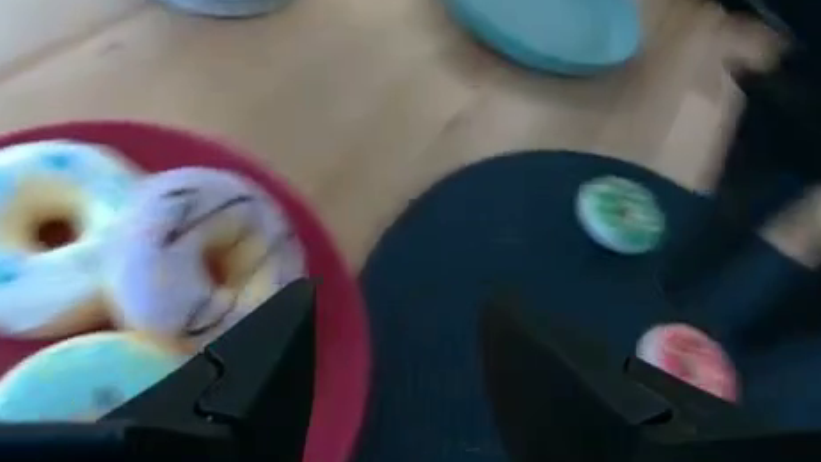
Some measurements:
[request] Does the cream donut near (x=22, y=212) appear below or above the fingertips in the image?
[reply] In the image, the cream donut near (x=22, y=212) is above the fingertips.
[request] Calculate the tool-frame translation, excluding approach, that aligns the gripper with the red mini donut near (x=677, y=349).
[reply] You'd move 15.8 centimetres to the right and 11.4 centimetres down.
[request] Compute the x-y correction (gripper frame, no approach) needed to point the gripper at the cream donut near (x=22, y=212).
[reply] The in-plane displacement from the gripper axis to the cream donut near (x=22, y=212) amounts to 14.2 centimetres to the left and 2.2 centimetres down.
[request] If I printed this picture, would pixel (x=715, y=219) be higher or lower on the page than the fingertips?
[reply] In the picture, pixel (x=715, y=219) appears higher than the fingertips.
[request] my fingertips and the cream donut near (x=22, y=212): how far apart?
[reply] I estimate 18.3 centimetres.
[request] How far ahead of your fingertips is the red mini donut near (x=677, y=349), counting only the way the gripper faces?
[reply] 16.1 centimetres in the pointing direction.
